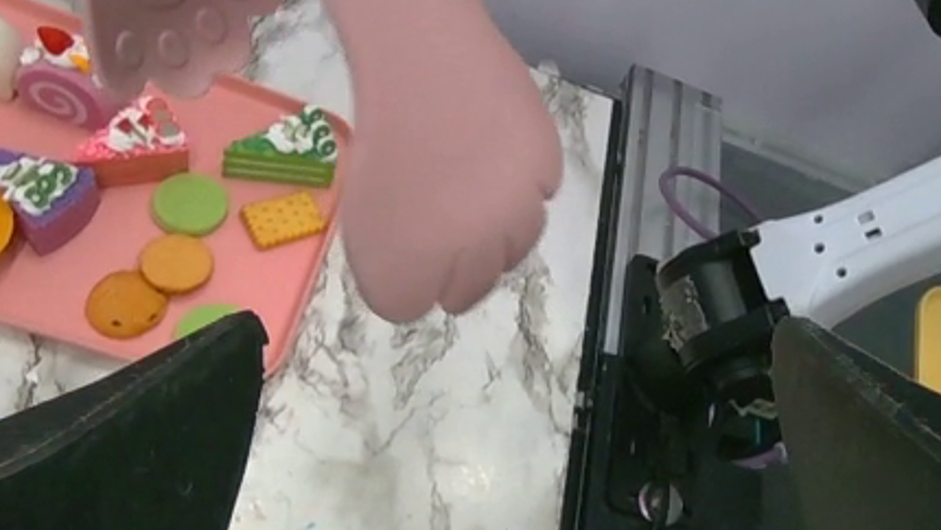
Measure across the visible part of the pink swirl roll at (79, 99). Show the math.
Actual size ≈ 5.7 cm
Edges: (19, 75), (112, 113)
Apparent size = √((112 − 19)² + (113 − 75)²) = 100 px
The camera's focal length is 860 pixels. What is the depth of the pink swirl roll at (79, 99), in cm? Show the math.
Depth = focal length × actual size / apparent size = 860 × 5.7 / 100 = 49.0 cm
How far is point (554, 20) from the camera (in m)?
0.747
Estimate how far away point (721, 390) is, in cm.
49.7
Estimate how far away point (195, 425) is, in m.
0.122
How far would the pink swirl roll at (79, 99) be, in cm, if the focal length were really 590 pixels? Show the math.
Depth = focal length × actual size / apparent size = 590 × 5.7 / 100 = 33.6 cm
